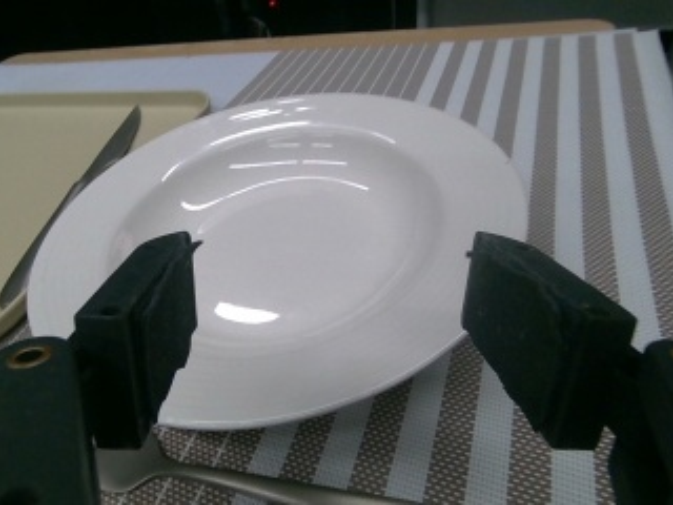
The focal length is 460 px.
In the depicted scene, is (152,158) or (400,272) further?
(152,158)

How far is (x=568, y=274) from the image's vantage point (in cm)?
8.3

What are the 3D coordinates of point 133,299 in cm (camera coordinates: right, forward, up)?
(-3.2, 7.0, -0.8)

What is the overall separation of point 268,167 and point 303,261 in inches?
3.01

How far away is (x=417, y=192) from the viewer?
0.222m

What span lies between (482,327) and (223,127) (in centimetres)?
22.1

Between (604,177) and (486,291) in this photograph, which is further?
(604,177)

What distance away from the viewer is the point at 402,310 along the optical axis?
160 mm

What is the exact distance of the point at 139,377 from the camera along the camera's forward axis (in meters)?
0.069

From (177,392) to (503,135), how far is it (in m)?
0.240

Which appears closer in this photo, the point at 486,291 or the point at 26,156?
the point at 486,291

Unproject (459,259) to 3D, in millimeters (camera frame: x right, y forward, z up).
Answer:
(45, 173, -3)

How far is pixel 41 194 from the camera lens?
0.301 m

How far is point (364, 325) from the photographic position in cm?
16.0

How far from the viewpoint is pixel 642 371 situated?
0.221 ft

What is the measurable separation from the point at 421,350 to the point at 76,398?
10.4 centimetres

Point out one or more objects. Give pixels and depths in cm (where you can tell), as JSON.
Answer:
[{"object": "knife", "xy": [74, 194]}, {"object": "plate", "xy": [322, 211], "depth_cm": 24.1}, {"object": "fork", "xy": [196, 478], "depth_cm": 15.1}]

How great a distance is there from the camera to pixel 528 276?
82 millimetres
